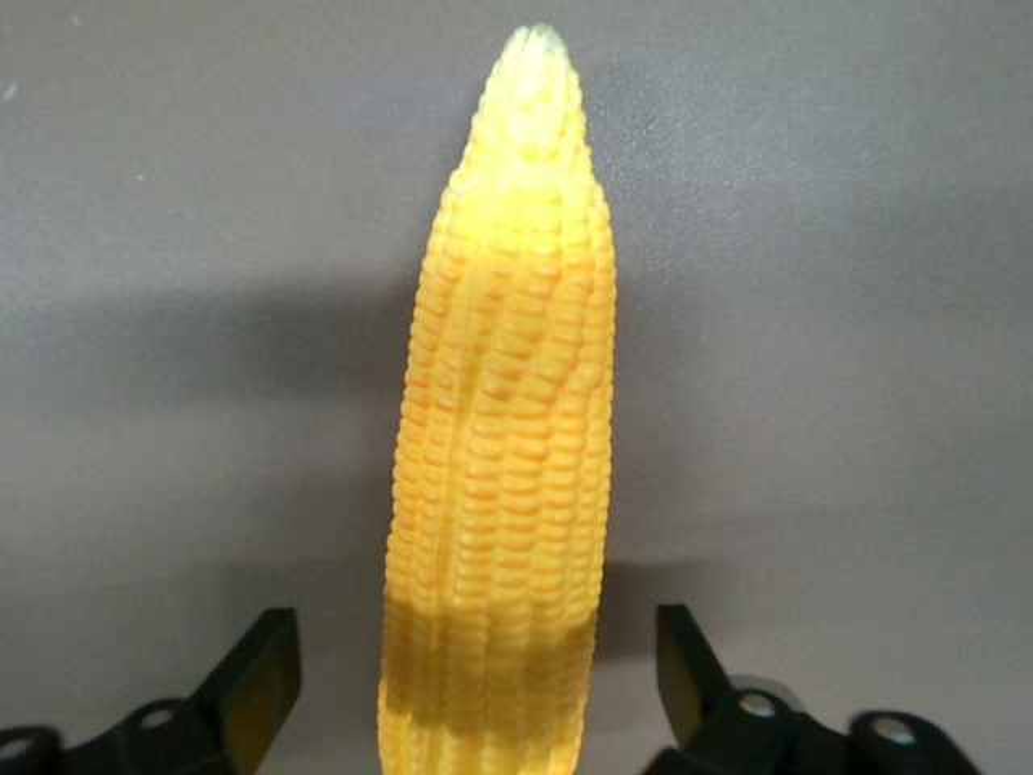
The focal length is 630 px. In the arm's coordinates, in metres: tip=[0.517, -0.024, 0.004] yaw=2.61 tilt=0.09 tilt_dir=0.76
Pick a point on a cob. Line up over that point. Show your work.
Cob: pixel (502, 406)
Spot straight below the gripper: (479, 617)
Error right in the picture: about 0.009 m
Error up in the picture: about 0.063 m
Picture right, in the arm's axes = (cos(yaw), sin(yaw)) = (cos(2.61), sin(2.61)) = (-0.862, 0.507)
Picture up, in the arm's axes = (-sin(yaw), cos(yaw)) = (-0.507, -0.862)
Move = error right * picture right + error up * picture up = 0.009 * (-0.862, 0.507) + 0.063 * (-0.507, -0.862) = (-0.040, -0.050) m
New position = tip + move = (0.517, -0.024) + (-0.040, -0.050) = (0.477, -0.074) m
Length of the move = sqrt((-0.040)^2 + (-0.050)^2) = 0.064 m
Lined up before moving (within 0.02 m)? 0.064 >= 0.02, so no
